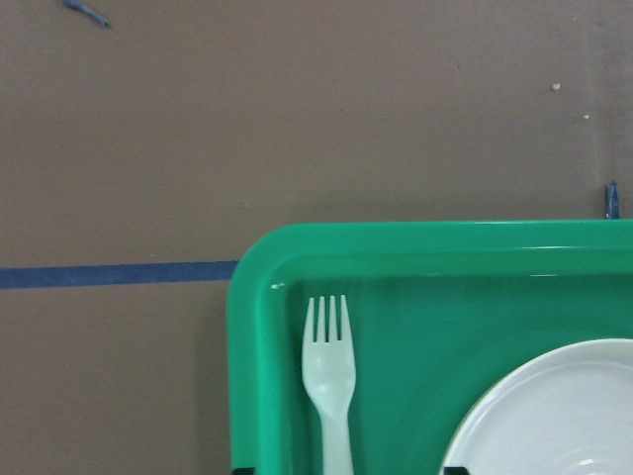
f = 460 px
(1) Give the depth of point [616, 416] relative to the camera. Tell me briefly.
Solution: From where the picture was taken, point [616, 416] is about 0.233 meters away.
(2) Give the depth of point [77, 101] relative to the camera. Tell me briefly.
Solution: From where the picture was taken, point [77, 101] is about 0.234 meters away.
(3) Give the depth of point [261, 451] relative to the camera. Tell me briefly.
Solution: From where the picture was taken, point [261, 451] is about 0.197 meters away.
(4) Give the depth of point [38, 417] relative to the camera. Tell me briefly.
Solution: From where the picture was taken, point [38, 417] is about 0.220 meters away.
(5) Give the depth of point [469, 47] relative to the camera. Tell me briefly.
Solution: From where the picture was taken, point [469, 47] is about 0.250 meters away.
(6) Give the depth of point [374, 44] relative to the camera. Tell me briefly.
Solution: From where the picture was taken, point [374, 44] is about 0.246 meters away.
